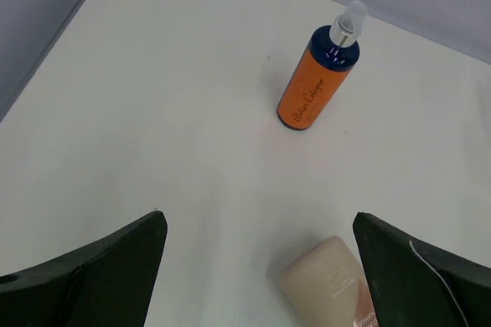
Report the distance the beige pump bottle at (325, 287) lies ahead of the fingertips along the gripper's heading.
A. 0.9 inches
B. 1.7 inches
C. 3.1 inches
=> B. 1.7 inches
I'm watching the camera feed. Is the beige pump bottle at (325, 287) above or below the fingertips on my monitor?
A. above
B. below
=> B. below
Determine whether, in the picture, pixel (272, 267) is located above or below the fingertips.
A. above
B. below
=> B. below
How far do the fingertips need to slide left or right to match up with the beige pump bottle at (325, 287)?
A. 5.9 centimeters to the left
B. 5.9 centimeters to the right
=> B. 5.9 centimeters to the right
